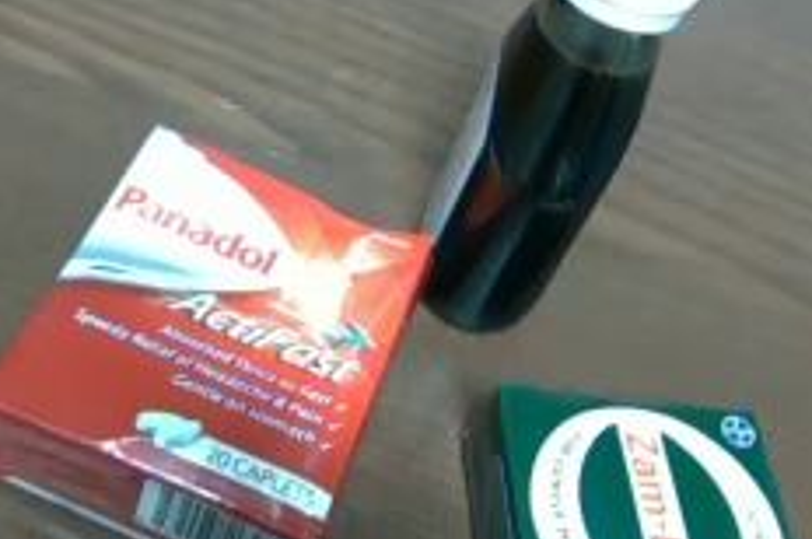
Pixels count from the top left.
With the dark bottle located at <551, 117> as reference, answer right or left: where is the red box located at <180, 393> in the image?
left
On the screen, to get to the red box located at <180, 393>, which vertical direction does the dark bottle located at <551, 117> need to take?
down
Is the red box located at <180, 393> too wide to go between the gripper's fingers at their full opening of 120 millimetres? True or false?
False.
